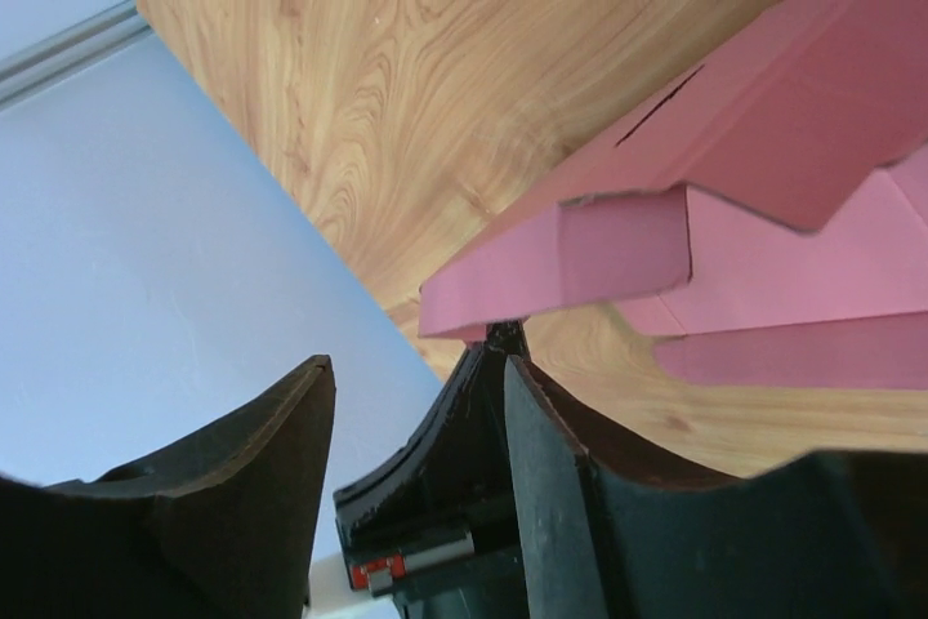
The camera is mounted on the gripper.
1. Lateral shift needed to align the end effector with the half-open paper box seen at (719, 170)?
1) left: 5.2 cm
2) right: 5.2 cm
2) right: 5.2 cm
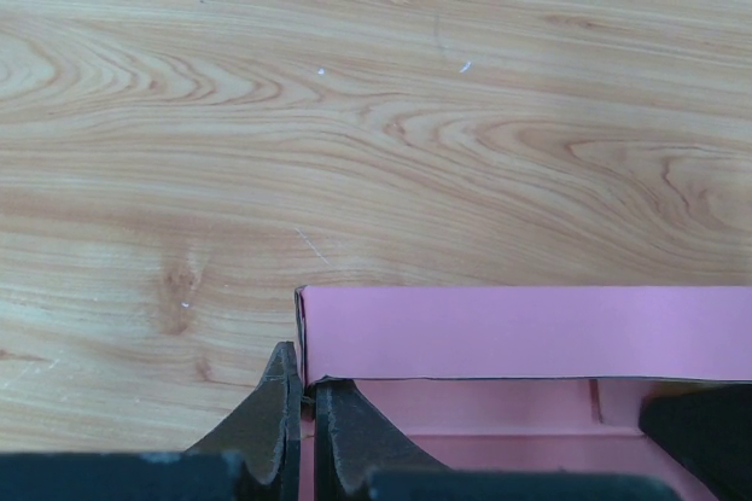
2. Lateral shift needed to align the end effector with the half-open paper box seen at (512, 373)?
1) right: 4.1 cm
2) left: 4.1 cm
1) right: 4.1 cm
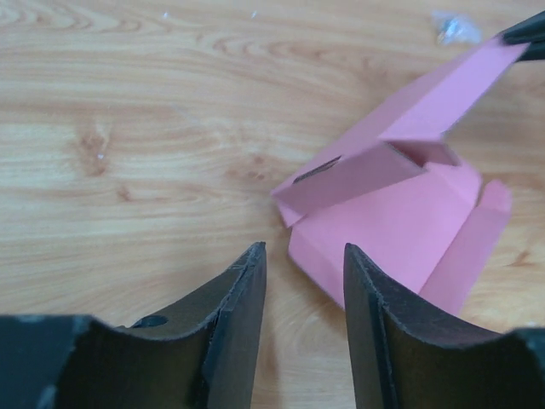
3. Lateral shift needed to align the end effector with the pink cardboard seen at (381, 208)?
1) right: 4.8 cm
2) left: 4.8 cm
1) right: 4.8 cm
